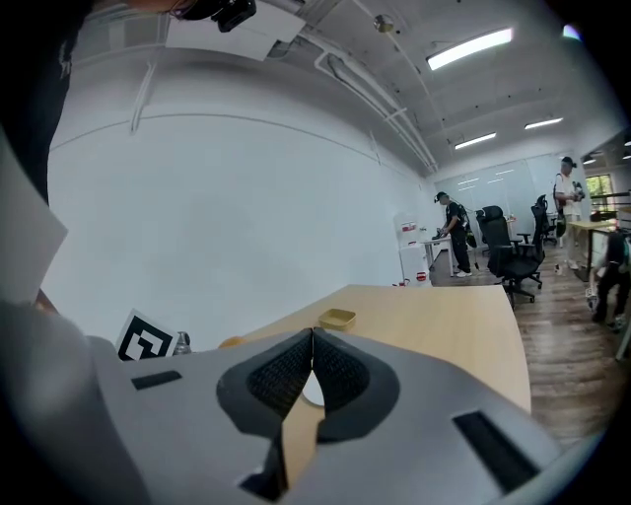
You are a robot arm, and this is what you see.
| depth at pixel x=221, y=273 | 642 mm |
| range pixel x=275, y=303 to pixel x=182, y=263 | 506 mm |
| closer: pixel x=182, y=263 or pixel x=275, y=303 | pixel x=182, y=263 |
| pixel x=393, y=264 or pixel x=291, y=191 in front | pixel x=291, y=191 |
| pixel x=294, y=326 camera range | 671 mm |
| depth reading for pixel x=203, y=219 | 609 mm |
